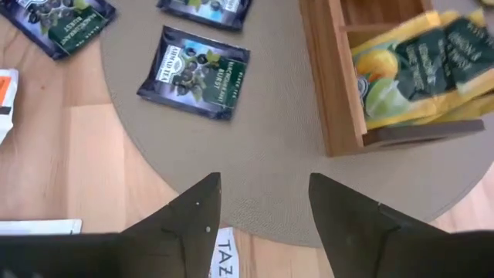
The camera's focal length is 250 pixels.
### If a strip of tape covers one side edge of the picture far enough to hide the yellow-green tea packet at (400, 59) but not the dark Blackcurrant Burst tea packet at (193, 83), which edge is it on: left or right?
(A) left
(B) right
(B)

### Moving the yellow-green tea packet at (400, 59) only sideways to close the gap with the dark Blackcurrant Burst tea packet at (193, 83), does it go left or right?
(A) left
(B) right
(A)

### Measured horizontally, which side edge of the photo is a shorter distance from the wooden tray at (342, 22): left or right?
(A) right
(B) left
(A)

